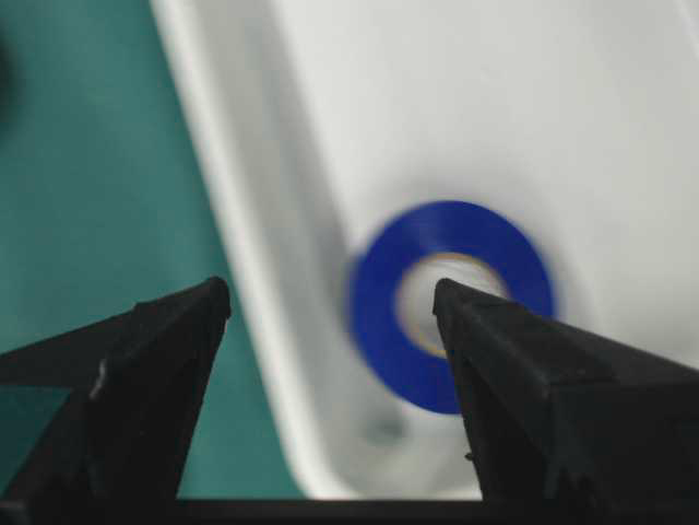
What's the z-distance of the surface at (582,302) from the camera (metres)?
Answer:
About 0.271 metres from the camera.
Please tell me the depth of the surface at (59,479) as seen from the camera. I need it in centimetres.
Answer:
About 7.9 centimetres.
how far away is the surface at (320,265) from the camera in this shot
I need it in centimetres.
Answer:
Maybe 26.7 centimetres.
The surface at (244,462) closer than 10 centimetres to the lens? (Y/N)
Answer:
N
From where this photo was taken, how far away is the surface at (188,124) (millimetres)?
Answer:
Estimated at 276 millimetres.
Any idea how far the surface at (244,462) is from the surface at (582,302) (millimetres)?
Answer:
The distance is about 140 millimetres.
